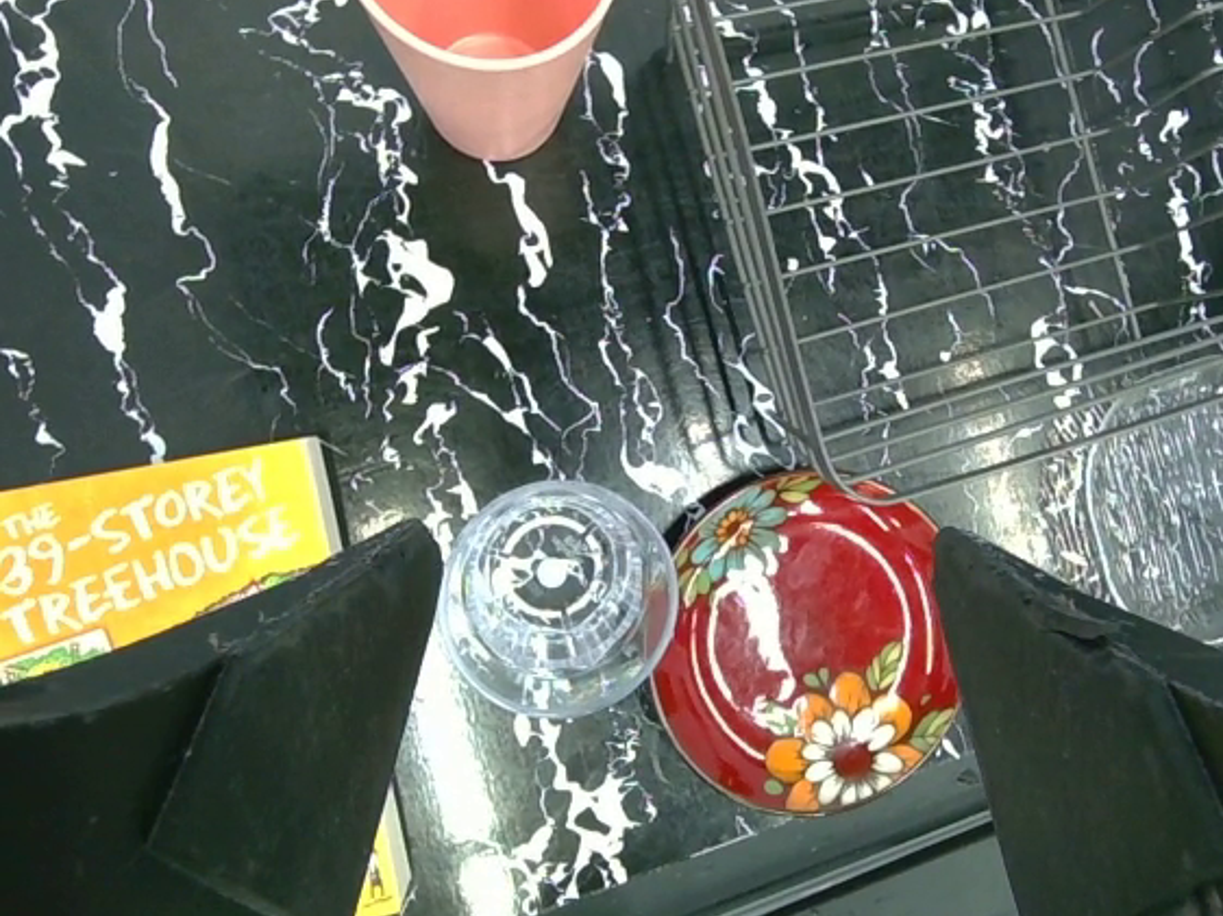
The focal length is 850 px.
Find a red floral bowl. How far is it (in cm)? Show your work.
Pixel: (810, 638)
Edges: (776, 475), (820, 812)
Apparent size = √((820 - 776)² + (812 - 475)²) = 340 px
Real size ≈ 15.7 cm
Distance from the camera = focal length · real size / apparent size = 850 · 15.7 / 340 = 39.2 cm
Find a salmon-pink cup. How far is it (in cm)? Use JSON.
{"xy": [479, 7], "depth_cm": 35.6}
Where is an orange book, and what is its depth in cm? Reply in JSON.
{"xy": [153, 551], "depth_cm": 32.9}
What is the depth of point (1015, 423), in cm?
43.3
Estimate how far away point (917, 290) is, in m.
0.425
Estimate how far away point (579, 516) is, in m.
0.388
